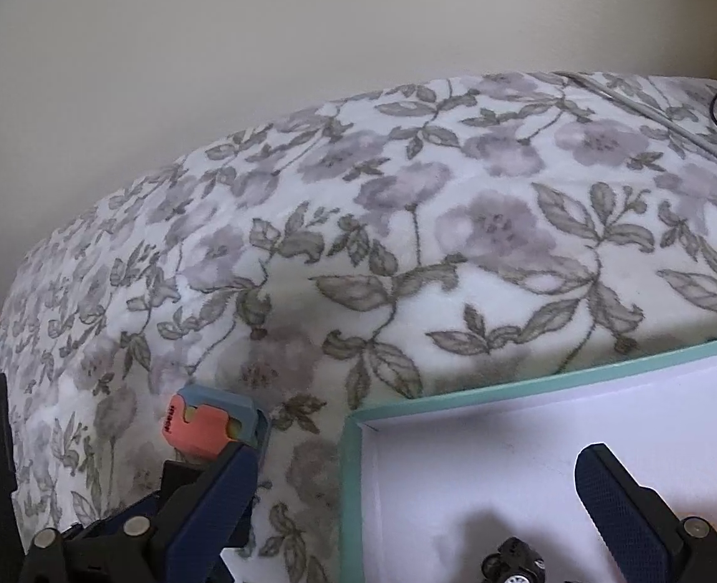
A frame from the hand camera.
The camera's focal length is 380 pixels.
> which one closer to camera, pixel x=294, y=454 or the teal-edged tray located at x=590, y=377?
The teal-edged tray located at x=590, y=377.
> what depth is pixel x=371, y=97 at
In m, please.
0.358m.
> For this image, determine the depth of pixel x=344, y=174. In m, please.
0.299m.
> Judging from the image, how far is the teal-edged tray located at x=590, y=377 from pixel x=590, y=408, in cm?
2.3cm.
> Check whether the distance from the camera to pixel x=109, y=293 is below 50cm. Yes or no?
Yes.
